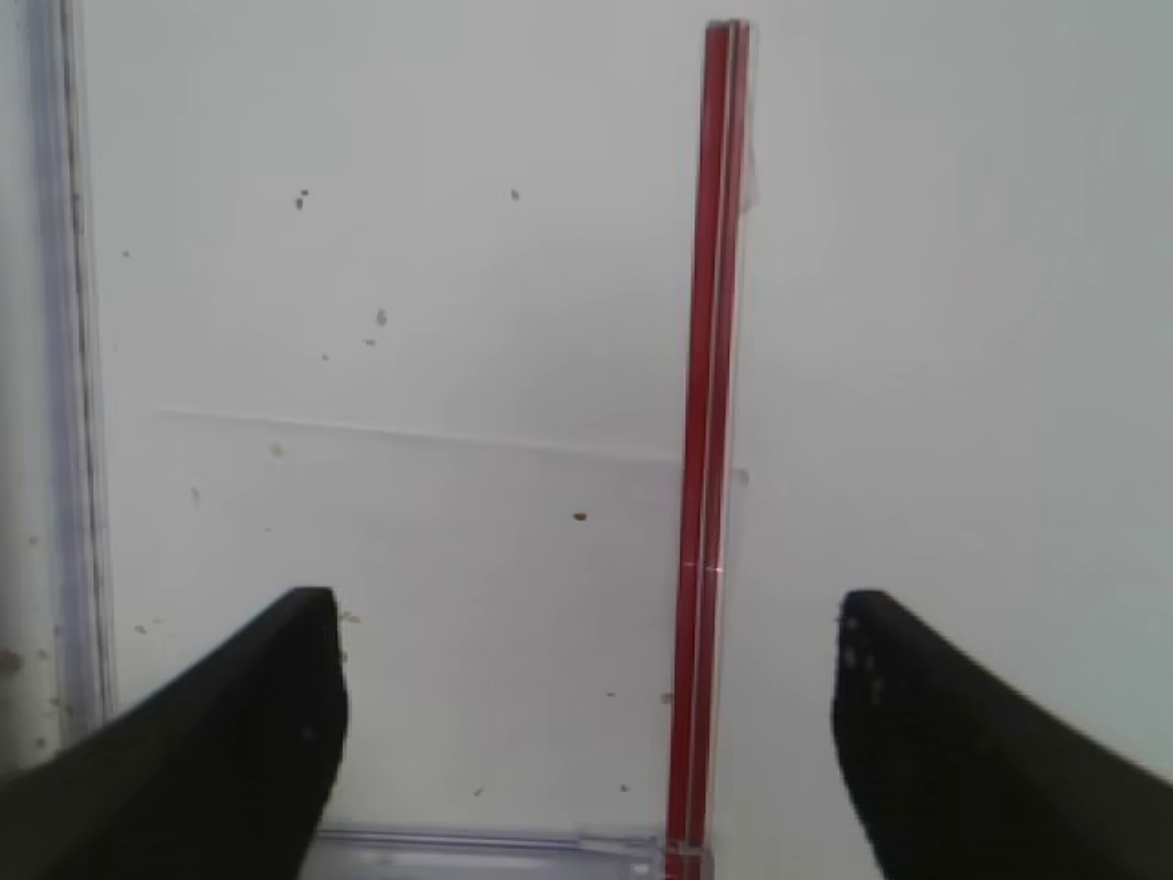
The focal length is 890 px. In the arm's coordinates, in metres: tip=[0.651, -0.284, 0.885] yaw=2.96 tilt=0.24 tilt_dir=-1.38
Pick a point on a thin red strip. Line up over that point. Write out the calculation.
Thin red strip: at (715, 440)
Going straight down, the gripper lands at: (625, 471)
Gap right in the image ≈ 0.023 m
Gap up in the image ≈ 0.008 m
Image right, in the arm's axes = (cos(yaw), sin(yaw)) = (cos(2.96), sin(2.96)) = (-0.984, 0.181)
Image up, in the arm's axes = (-sin(yaw), cos(yaw)) = (-0.181, -0.984)
Move = gap right × image right + gap up × image up = 0.023 × (-0.984, 0.181) + 0.008 × (-0.181, -0.984) = (-0.024, -0.004) m
Target = tip + move = (0.651, -0.284) + (-0.024, -0.004) = (0.627, -0.288) m
Length of the move = √((-0.024)² + (-0.004)²) = 0.024 m
Lined up already (within 0.02 m)? 0.024 ≥ 0.02, so no
